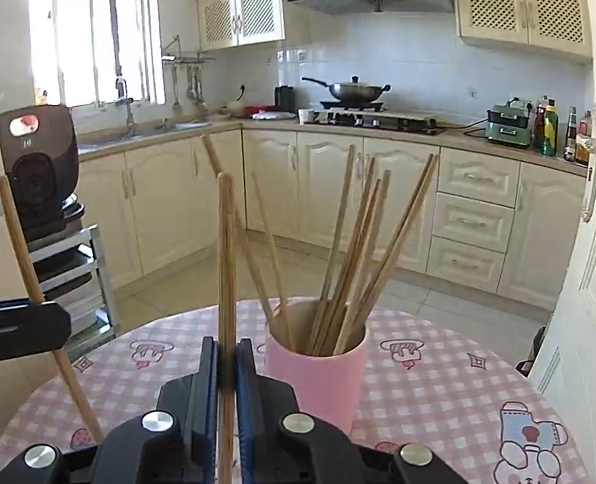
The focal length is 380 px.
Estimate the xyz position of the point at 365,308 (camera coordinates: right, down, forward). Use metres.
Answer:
(0.052, 0.050, 0.286)

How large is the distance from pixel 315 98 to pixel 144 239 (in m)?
1.480

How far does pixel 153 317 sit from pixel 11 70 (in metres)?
1.515

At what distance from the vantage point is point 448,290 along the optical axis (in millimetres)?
1873

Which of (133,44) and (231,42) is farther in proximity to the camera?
(231,42)

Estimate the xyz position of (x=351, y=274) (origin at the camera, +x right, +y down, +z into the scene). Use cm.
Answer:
(4.4, 2.6, 30.8)

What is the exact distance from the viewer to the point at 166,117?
2.383 m

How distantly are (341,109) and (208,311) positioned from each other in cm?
182.5

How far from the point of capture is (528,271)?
1.597 metres

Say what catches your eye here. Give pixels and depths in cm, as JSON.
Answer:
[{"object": "dark appliance", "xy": [38, 174], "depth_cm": 71.5}, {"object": "pink checked table", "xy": [458, 408], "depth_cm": 32.8}, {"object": "pink cup", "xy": [317, 376], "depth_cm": 25.3}, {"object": "wok", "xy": [351, 91], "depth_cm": 203.1}]

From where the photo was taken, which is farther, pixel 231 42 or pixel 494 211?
pixel 231 42

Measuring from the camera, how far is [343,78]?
91.47 inches

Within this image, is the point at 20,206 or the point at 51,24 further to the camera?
the point at 51,24

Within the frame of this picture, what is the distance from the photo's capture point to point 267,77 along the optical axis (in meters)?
2.623

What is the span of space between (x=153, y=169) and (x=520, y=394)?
69.74 inches

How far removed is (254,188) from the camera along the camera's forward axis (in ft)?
7.739

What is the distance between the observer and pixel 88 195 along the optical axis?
145.7 centimetres

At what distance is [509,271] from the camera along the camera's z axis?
5.446ft
